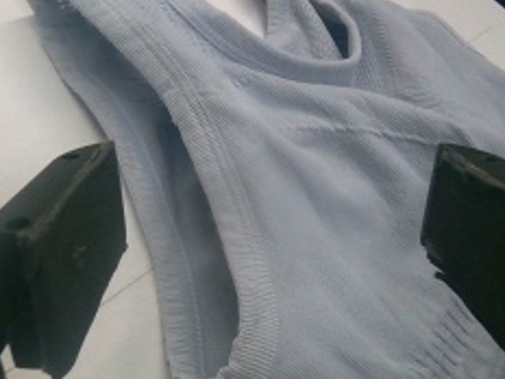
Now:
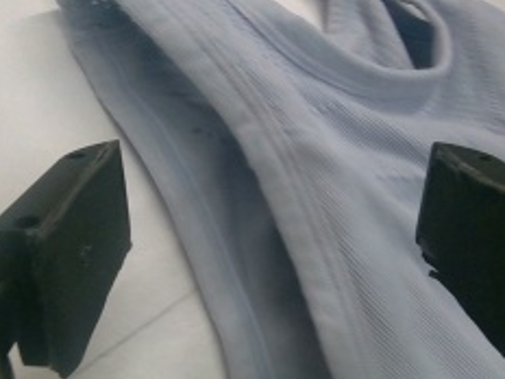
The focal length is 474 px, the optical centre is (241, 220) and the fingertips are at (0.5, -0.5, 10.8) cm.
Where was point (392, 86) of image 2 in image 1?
[306, 71]
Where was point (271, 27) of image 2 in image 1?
[200, 21]
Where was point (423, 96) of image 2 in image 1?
[339, 81]
